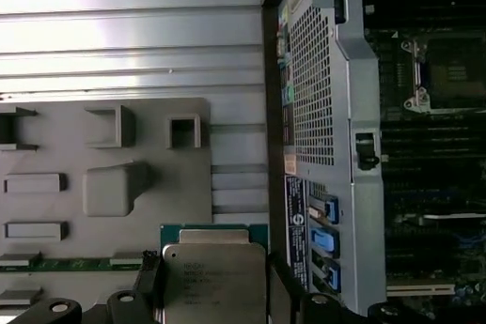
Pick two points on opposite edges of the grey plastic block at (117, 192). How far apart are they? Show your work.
Physical size ≈ 3.0 cm
Edge pixels: (117, 165), (117, 216)
Size in pixels = 216 - 165 = 51 px
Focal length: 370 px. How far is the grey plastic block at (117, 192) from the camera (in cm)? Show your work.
Distance = focal length * physical size / size in pixels = 370 * 3.0 / 51 = 21.8 cm
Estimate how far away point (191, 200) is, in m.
0.362
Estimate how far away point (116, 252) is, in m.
0.361
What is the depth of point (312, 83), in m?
0.264
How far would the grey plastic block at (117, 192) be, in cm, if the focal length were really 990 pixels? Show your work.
Distance = focal length * physical size / size in pixels = 990 * 3.0 / 51 = 58.2 cm
